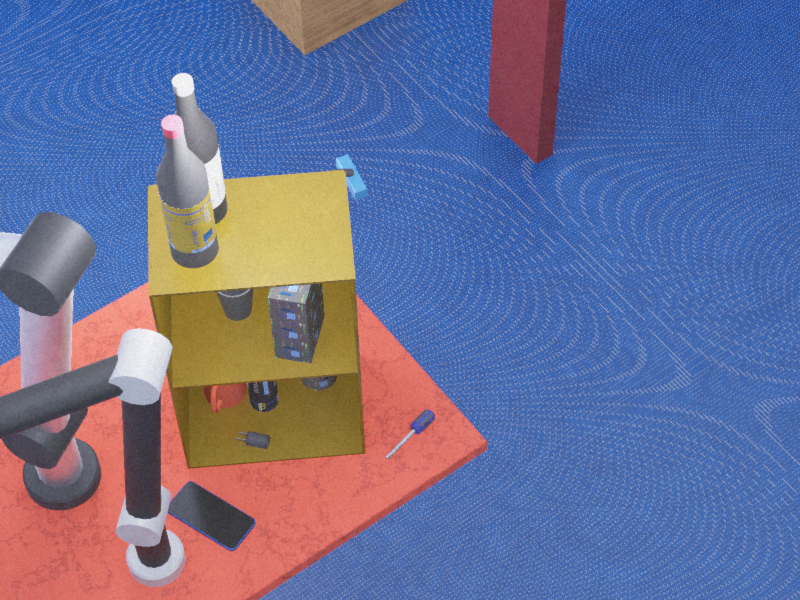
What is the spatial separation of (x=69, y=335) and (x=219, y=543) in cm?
54.7

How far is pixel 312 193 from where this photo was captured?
9.230ft

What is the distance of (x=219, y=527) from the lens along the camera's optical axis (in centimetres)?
305.9

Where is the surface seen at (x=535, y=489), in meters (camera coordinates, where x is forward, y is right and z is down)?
(4.105, 0.319, 0.445)

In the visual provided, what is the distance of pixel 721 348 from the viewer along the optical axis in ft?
14.199

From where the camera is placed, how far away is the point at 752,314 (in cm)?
438.6

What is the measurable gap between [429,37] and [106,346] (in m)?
1.963

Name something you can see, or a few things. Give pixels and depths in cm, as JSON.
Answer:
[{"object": "bottle", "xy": [185, 200], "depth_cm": 259.2}, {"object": "plug", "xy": [255, 439], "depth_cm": 314.0}]

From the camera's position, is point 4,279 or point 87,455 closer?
point 4,279

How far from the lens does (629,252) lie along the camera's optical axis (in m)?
4.504

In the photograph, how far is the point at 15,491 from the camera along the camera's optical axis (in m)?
3.116

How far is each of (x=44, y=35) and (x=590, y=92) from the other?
155.8 centimetres

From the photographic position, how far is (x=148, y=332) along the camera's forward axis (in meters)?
2.500

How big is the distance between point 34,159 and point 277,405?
1781 mm

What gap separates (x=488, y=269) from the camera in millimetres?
4478

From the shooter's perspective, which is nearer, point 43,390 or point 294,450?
point 43,390

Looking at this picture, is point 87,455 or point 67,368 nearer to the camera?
point 67,368

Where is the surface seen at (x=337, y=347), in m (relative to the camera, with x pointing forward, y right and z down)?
(2.960, -0.106, 0.081)
